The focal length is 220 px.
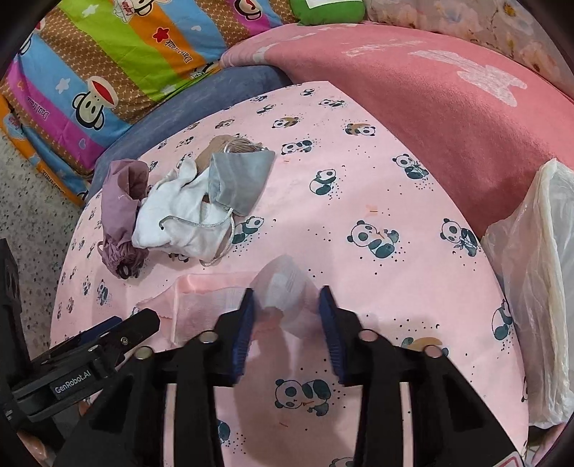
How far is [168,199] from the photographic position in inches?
6.54

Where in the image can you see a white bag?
[530, 272]

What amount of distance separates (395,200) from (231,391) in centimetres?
18.6

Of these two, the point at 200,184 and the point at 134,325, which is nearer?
the point at 134,325

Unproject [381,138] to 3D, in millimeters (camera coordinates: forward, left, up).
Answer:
(204, -99, 109)

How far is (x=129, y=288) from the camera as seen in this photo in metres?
0.19

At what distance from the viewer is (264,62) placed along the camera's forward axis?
0.52 meters

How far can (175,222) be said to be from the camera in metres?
0.16

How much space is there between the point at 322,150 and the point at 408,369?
0.678 ft

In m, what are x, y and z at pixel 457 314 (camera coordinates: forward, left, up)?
(0.106, -0.108, -0.047)

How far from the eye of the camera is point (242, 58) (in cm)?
58.4

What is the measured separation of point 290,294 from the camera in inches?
4.57

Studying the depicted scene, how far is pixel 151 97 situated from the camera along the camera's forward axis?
2.033 feet

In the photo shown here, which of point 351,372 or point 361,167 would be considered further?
point 361,167

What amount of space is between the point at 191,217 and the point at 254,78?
0.57 meters

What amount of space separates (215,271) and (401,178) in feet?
0.58

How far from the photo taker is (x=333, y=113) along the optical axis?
25.1 centimetres

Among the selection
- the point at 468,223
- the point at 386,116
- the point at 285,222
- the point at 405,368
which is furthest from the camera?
the point at 386,116
